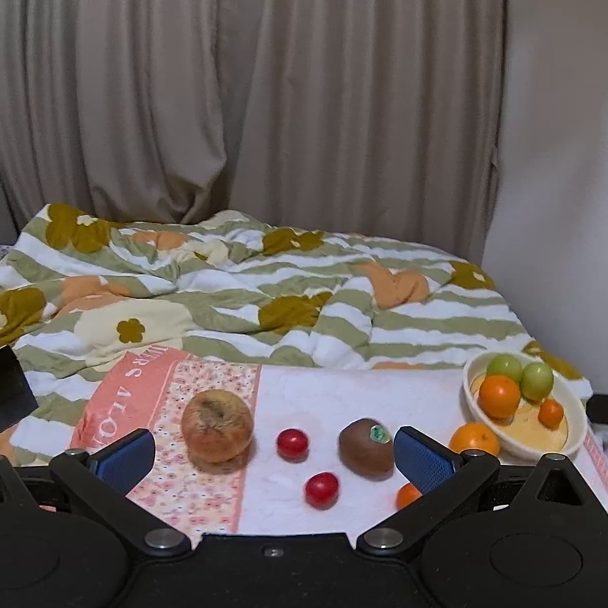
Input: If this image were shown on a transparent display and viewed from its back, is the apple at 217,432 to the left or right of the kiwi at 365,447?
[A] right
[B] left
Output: [A]
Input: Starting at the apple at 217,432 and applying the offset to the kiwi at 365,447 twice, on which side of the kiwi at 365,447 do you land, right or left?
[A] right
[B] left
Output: [A]
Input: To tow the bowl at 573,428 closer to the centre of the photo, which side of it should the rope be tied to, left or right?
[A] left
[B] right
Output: [A]
